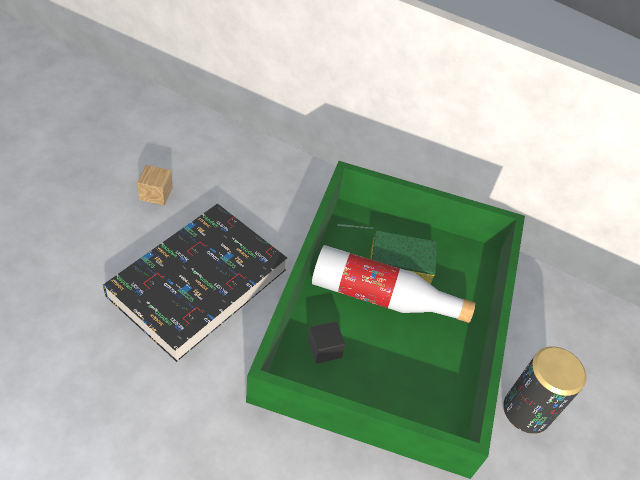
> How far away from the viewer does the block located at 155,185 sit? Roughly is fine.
1046 mm.
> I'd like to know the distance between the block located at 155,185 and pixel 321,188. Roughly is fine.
Looks like 271 mm.
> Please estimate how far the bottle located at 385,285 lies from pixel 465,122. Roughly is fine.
They're about 407 mm apart.
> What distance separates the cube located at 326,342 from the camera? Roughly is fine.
Roughly 904 mm from the viewpoint.
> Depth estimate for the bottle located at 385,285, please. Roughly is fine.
The depth is 953 mm.
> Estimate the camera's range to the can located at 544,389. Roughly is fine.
It's 812 mm away.
